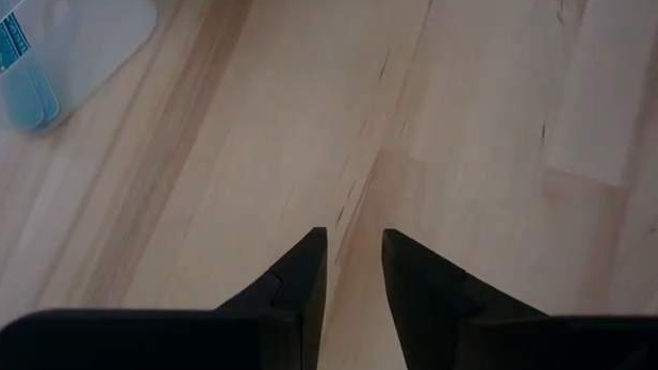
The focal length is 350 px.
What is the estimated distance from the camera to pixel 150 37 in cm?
23.1

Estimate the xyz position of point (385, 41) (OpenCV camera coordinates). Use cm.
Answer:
(3.6, -9.2, 22.0)

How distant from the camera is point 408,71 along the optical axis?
0.705ft

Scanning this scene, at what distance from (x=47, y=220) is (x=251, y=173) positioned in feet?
0.43

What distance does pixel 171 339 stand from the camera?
3.4 cm

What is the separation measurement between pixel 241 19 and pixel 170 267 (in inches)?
6.48

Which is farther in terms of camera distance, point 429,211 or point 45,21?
point 45,21

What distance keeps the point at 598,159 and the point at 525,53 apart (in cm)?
7.6

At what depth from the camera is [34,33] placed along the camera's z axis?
23.5cm

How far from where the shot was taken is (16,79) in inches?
8.95

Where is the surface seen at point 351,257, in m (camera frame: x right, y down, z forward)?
(0.013, 0.041, 0.197)

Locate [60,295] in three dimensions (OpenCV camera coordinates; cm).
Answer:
(-16.1, 6.6, 20.3)

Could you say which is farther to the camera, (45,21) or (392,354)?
(45,21)

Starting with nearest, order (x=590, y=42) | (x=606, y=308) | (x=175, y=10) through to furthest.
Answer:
(x=606, y=308), (x=590, y=42), (x=175, y=10)

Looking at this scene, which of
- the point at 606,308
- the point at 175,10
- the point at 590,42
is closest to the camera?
the point at 606,308

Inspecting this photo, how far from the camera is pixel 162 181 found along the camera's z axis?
212mm

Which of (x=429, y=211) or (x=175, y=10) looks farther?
(x=175, y=10)

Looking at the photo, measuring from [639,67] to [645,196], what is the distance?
0.08 meters

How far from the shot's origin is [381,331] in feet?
0.62

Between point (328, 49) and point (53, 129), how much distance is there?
187 millimetres

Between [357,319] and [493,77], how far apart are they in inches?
6.51

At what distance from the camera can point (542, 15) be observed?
216 mm

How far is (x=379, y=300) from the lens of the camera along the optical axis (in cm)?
19.2
